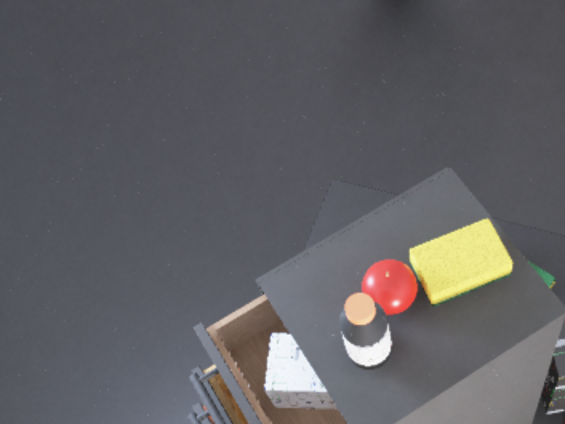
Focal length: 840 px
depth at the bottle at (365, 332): 0.85 meters
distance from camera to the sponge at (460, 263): 0.94 meters
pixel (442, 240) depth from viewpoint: 0.96 meters
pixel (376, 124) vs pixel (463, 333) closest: pixel (463, 333)
